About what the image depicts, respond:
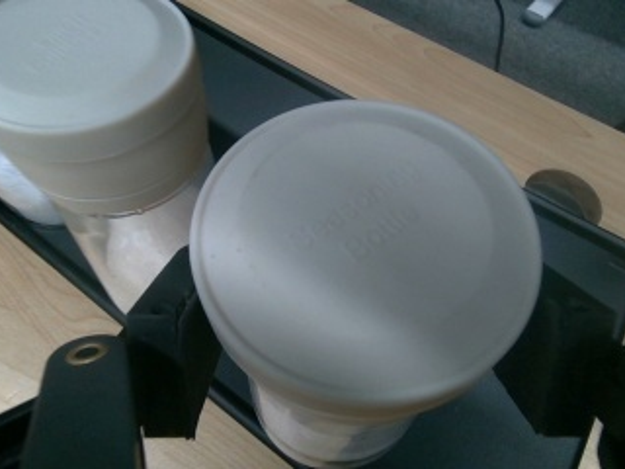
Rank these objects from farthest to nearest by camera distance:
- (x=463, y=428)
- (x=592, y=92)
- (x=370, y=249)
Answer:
1. (x=592, y=92)
2. (x=463, y=428)
3. (x=370, y=249)

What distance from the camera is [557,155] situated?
29.3cm

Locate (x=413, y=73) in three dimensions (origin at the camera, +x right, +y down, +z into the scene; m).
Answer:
(0.076, -0.122, 0.323)

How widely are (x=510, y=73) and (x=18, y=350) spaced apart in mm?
1482

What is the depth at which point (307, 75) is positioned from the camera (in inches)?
11.66

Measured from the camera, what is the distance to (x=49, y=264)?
21.9 centimetres

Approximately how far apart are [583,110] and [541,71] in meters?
0.184

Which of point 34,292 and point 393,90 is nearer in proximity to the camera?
point 34,292

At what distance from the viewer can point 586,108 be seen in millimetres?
1280

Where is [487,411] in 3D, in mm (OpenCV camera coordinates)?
(81, 82, 196)

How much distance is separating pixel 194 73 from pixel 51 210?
144 millimetres

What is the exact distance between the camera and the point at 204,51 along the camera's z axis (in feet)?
1.004

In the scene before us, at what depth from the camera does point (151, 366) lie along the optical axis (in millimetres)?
68

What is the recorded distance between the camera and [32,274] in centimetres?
22.5

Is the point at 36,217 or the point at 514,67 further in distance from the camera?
the point at 514,67

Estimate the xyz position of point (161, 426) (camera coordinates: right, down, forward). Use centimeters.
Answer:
(-2.5, 3.2, 7.0)

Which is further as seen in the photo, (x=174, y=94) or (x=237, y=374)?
(x=237, y=374)

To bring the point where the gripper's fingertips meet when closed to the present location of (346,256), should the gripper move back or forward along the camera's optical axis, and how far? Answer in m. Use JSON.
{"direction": "back", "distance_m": 0.049}

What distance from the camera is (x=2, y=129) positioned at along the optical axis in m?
0.091

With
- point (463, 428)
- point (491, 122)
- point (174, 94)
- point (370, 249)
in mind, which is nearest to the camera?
point (370, 249)

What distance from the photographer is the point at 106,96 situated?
0.317 feet

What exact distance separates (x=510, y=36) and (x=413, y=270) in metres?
1.662

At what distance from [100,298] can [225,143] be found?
0.380ft

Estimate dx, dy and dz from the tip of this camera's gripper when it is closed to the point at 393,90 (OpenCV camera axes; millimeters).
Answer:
(52, -112, 200)

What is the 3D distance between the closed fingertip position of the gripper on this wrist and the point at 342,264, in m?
0.050

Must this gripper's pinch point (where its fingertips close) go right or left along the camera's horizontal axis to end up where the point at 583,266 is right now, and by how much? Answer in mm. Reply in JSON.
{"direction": "right", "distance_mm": 143}
